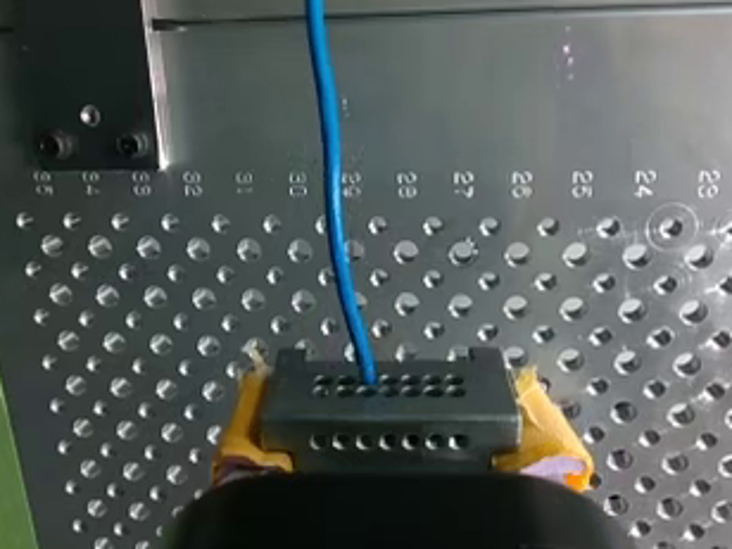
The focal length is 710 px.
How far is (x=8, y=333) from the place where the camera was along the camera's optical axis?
0.300 meters

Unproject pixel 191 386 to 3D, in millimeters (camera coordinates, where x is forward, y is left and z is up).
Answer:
(293, 71, -46)

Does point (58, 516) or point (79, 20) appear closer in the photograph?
point (79, 20)

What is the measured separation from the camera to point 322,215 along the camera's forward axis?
263 mm

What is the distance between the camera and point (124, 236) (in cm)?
27.8

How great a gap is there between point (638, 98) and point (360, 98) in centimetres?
9.1

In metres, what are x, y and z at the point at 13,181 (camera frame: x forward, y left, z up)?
(0.279, 0.135, 0.035)

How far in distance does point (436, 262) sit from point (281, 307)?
6.3 centimetres

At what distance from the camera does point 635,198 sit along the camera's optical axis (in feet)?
0.795

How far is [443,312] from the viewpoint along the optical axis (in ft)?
0.870

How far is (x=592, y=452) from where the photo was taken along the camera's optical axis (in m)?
0.271

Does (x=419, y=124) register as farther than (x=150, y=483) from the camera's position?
No

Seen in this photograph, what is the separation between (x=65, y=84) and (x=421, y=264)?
0.470 ft

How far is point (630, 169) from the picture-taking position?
0.787ft

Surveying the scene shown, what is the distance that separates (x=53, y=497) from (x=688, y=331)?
0.903 feet

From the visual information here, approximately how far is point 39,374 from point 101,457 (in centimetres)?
4.4

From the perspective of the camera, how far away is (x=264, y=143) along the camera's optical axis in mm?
258

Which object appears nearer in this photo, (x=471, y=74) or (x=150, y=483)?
(x=471, y=74)

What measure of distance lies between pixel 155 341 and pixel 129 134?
0.083m

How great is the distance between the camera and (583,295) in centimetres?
25.5

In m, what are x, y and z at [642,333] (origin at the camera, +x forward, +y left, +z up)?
(0.255, -0.099, -0.021)

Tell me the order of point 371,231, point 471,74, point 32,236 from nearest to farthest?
point 471,74
point 371,231
point 32,236

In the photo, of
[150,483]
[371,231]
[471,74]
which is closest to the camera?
[471,74]
